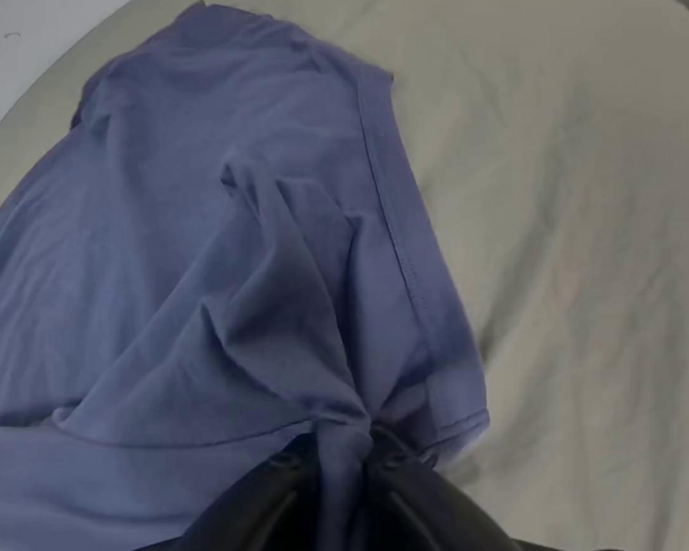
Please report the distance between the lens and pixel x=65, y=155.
It's roughly 258 mm from the lens.

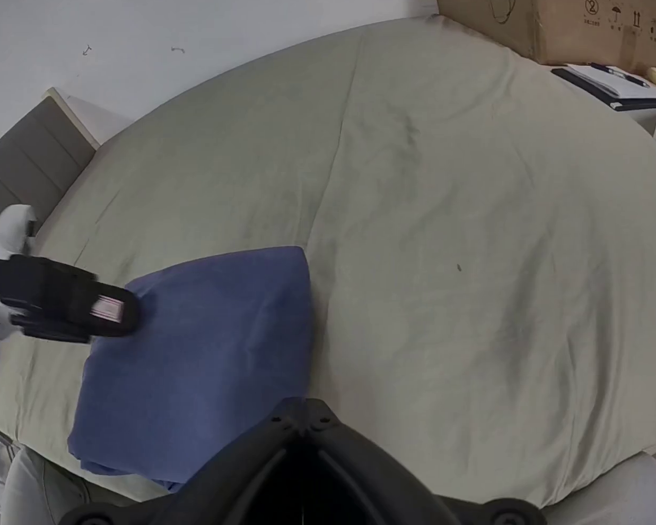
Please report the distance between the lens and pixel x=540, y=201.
It's roughly 241 mm from the lens.

